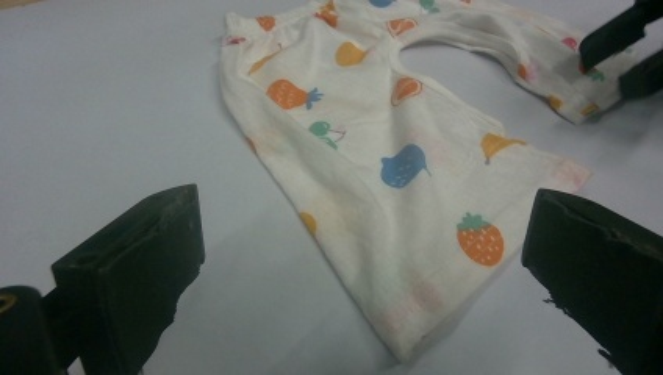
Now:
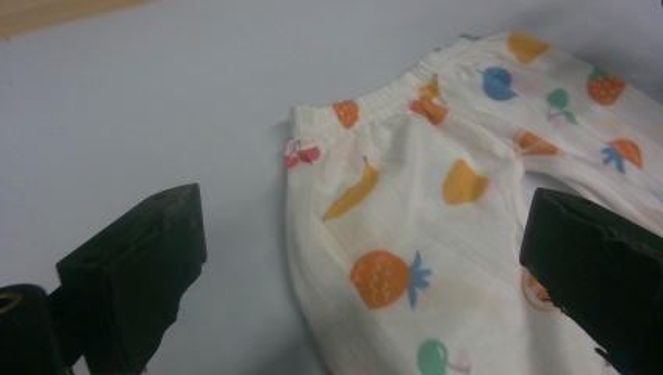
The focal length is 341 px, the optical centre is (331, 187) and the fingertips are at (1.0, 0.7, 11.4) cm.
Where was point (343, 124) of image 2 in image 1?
[263, 28]
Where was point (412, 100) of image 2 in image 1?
[314, 13]
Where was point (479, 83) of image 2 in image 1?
out of view
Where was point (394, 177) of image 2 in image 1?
[299, 51]
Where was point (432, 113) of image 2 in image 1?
[328, 18]
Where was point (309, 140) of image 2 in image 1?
[238, 34]
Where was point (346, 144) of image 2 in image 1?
[266, 39]
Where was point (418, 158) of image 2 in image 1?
[316, 41]
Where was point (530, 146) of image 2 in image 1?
[398, 27]
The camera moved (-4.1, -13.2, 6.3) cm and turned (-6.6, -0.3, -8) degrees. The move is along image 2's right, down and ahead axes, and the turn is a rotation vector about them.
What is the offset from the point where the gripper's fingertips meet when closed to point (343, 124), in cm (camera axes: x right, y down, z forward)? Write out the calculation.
Match in image 1: (263, 28)
Lens distortion: small
Without the rotation = (263, 28) rotated by (6.6, 0.3, 8) degrees = (288, -31)
Shift in y = -31 - 124 = -155 px
Pixels from centre = -31 - 187 = -218 px
Depth = (focal length × move down - pixels from centre × move ahead) / shift = (341 × (-13.2) - (-218) × 6.3) / (-155) = (-4501.2 - (-1373.4)) / (-155) = -3127.8 / (-155) = 20.2 cm
Right of the camera = (x - centre x) × depth / focal length = (343 - 331) × 20.2 / 341 = 0.7 cm
Down from the camera = (y - centre y) × depth / focal length = (124 - 187) × 20.2 / 341 = -3.7 cm
Offset = (right, down, depth) - fingertips = (0.7, -3.7, 20.2) - (1.0, 0.7, 11.4) = (-0.3, -4.4, 8.8) cm
Between the fingers? no
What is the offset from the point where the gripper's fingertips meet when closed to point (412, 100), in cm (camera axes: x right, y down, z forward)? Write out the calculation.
Match in image 1: (314, 13)
Lens distortion: small
Without the rotation = (314, 13) rotated by (6.6, 0.3, 8) degrees = (344, -40)
Shift in y = -40 - 100 = -140 px
Pixels from centre = -40 - 187 = -227 px
Depth = (focal length × move down - pixels from centre × move ahead) / shift = (341 × (-13.2) - (-227) × 6.3) / (-140) = (-4501.2 - (-1430.1)) / (-140) = -3071.1 / (-140) = 21.9 cm
Right of the camera = (x - centre x) × depth / focal length = (412 - 331) × 21.9 / 341 = 5.2 cm
Down from the camera = (y - centre y) × depth / focal length = (100 - 187) × 21.9 / 341 = -5.6 cm
Offset = (right, down, depth) - fingertips = (5.2, -5.6, 21.9) - (1.0, 0.7, 11.4) = (4.2, -6.3, 10.5) cm
Between the fingers? no
